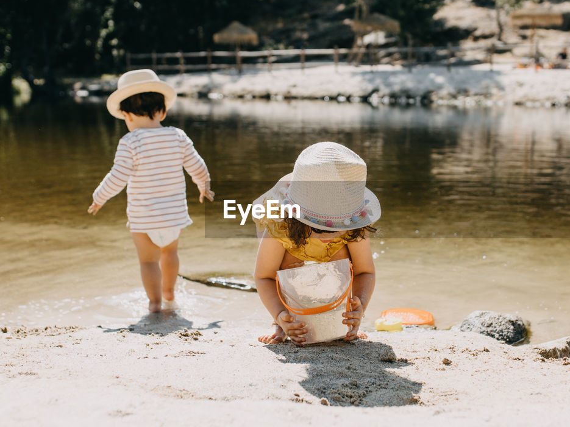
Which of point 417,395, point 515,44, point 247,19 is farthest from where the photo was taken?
point 247,19

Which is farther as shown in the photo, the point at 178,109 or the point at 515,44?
the point at 515,44

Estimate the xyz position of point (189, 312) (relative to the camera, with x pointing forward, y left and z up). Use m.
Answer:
(4.09, 0.61, -0.63)

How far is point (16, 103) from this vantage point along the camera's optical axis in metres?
24.1

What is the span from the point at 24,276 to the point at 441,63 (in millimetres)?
25784

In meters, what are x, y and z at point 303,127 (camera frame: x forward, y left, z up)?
(14.45, -0.42, 1.98)

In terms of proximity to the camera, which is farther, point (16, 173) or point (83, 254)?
point (16, 173)

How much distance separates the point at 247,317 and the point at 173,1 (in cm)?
3250

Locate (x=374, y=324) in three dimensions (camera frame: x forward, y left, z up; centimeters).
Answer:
(395, -56, -70)

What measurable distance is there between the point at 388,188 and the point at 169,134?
4.46 m

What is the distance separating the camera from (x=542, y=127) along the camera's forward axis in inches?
556

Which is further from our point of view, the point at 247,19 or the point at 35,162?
the point at 247,19

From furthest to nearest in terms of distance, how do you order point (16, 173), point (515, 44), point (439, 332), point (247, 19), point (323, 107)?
point (247, 19) > point (515, 44) > point (323, 107) > point (16, 173) > point (439, 332)

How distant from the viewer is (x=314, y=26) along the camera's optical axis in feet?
122

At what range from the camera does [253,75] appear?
27320 millimetres

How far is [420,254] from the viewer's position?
527cm

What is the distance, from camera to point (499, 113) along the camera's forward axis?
1772 cm

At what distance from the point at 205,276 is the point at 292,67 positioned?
1026 inches

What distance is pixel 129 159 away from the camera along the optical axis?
382 cm

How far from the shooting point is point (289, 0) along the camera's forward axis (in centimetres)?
4124

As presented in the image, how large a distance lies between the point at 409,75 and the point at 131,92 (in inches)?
842

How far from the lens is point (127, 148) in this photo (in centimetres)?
381

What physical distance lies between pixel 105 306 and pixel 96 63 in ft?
109
